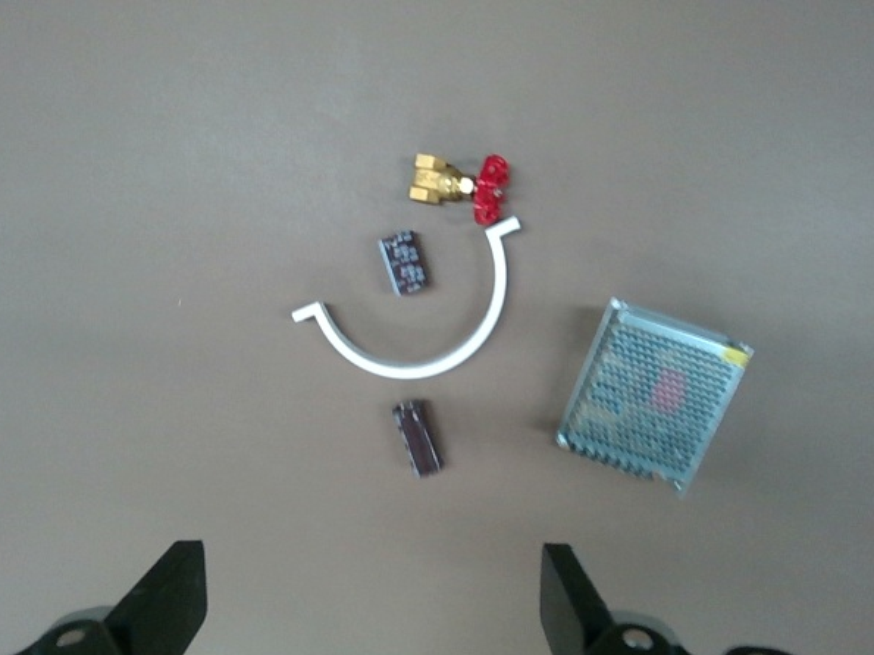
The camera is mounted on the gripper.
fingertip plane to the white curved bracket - 0.313 metres
